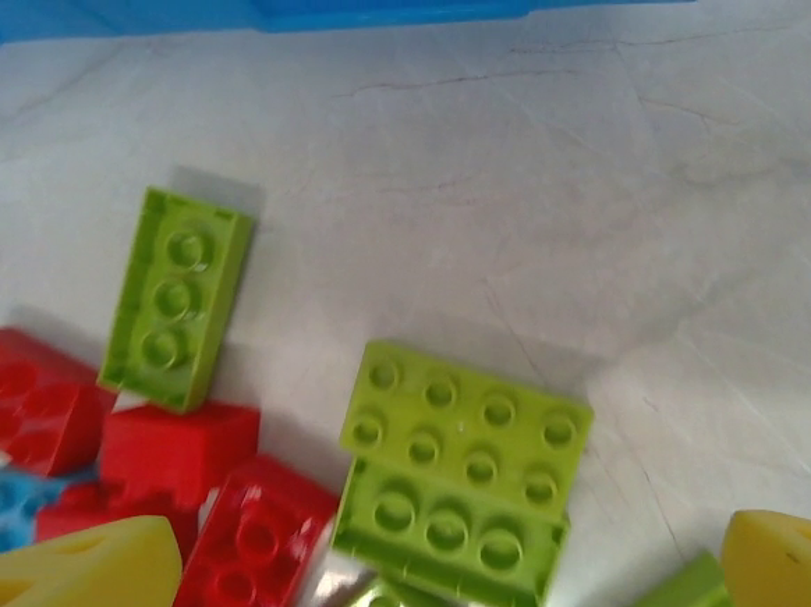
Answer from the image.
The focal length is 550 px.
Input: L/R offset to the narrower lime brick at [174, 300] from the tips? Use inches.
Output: left: 3.3 in
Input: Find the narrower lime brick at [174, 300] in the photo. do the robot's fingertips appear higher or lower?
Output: lower
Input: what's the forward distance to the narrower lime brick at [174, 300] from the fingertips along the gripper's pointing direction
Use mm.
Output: approx. 90 mm
